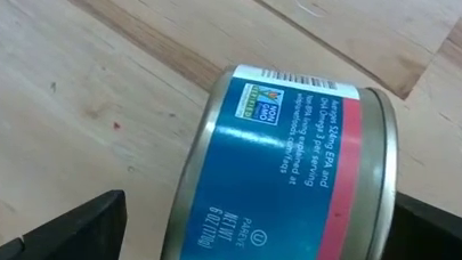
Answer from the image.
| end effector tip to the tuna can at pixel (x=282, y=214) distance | 1.2 inches |
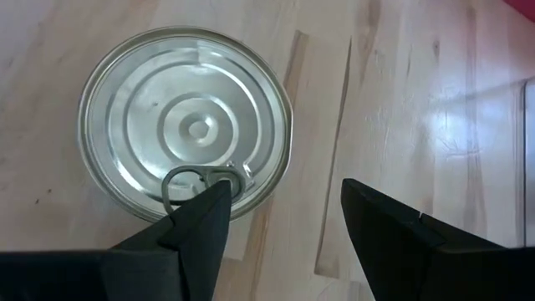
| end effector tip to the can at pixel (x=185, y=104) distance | 2.6 inches |
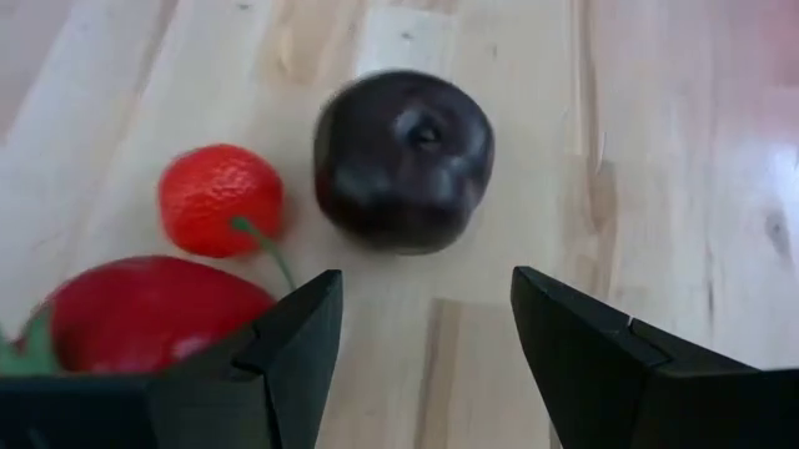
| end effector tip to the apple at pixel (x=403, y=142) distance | 1.6 inches |
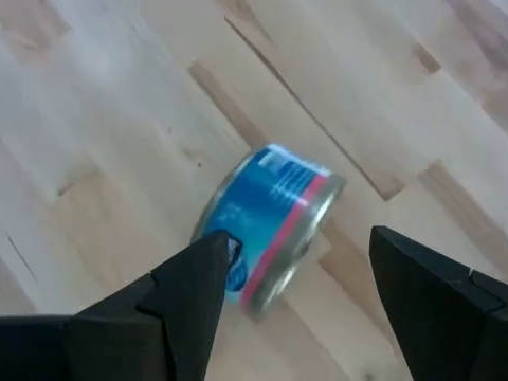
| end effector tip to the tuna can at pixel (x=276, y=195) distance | 1.6 inches |
